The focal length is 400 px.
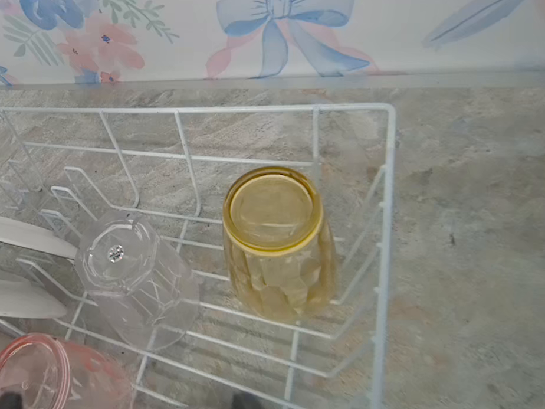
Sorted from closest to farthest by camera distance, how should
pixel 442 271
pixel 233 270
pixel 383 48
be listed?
pixel 233 270
pixel 442 271
pixel 383 48

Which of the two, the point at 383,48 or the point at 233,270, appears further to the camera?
the point at 383,48

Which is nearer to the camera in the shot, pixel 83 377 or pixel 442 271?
pixel 83 377

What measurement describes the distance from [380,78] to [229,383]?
0.341 m

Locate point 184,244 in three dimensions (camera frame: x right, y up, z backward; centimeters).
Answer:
(-8.9, -3.9, -40.2)

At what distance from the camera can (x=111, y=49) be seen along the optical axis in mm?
531

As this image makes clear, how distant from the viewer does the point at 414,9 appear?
453 millimetres

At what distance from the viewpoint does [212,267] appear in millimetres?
386

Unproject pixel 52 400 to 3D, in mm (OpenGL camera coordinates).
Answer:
(-131, -115, -219)

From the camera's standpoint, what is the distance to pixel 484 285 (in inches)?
14.33

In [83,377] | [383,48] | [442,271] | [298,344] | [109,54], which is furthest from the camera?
[109,54]

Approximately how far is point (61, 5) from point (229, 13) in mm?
236

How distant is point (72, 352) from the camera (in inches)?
9.68

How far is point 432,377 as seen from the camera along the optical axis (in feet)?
1.087

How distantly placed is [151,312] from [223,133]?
24.3 centimetres

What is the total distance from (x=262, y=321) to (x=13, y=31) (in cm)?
54.5

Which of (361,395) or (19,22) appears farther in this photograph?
(19,22)

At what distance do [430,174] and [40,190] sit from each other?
426 mm

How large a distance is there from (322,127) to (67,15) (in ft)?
1.214

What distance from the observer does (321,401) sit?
32.5cm

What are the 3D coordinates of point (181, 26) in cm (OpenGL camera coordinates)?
(-11.3, 21.2, -49.0)

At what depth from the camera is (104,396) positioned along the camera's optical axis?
0.265m

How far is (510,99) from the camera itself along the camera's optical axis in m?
0.451
